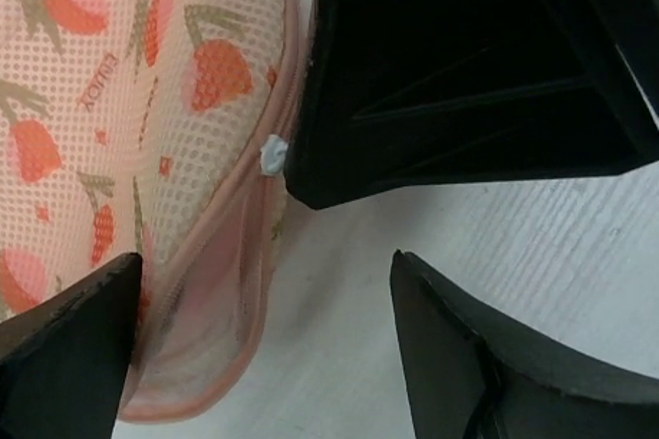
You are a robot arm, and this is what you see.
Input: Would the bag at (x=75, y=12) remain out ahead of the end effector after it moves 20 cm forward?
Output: no
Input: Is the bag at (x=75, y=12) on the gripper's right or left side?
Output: left
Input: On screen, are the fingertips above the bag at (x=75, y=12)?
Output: no
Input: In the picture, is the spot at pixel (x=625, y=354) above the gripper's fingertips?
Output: no
